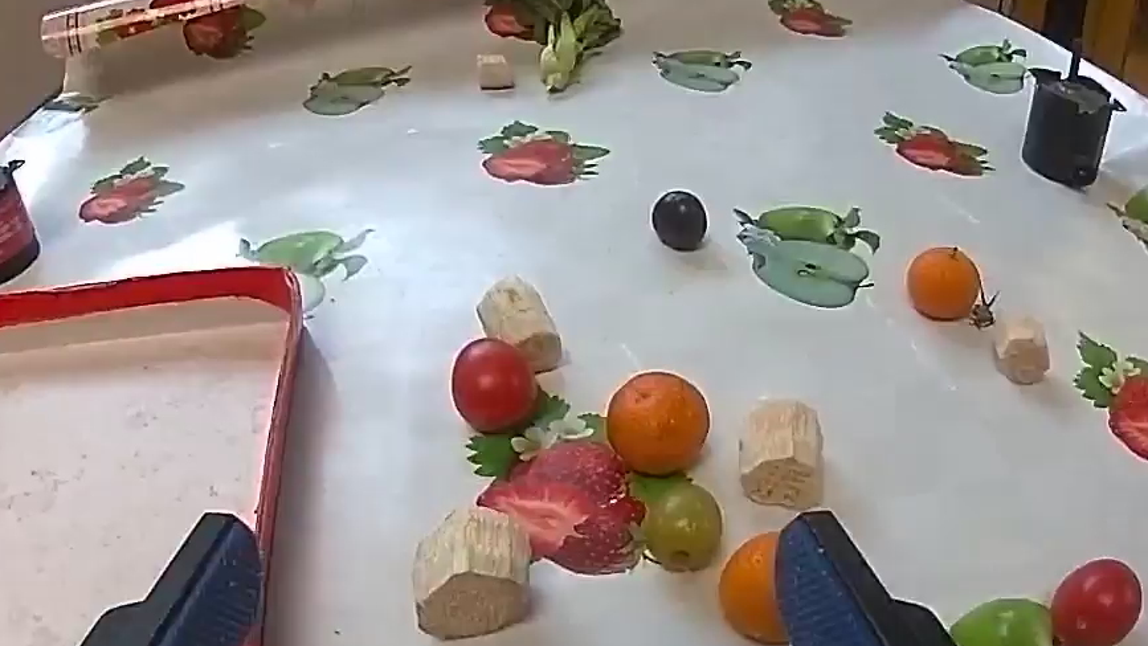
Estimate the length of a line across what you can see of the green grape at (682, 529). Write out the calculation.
Actual size ≈ 2.9 cm
Opposite edges: (681, 481), (683, 571)
Apparent size = √((683 − 681)² + (571 − 481)²) = 90 px
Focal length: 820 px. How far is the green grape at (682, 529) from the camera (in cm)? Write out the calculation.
Depth = focal length × actual size ÷ apparent size = 820 × 2.9 ÷ 90 = 26.4 cm
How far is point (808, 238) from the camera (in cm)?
40.5
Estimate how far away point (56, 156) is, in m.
0.55
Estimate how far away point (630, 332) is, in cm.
35.1
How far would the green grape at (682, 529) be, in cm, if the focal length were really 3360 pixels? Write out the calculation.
Depth = focal length × actual size ÷ apparent size = 3360 × 2.9 ÷ 90 = 108.3 cm
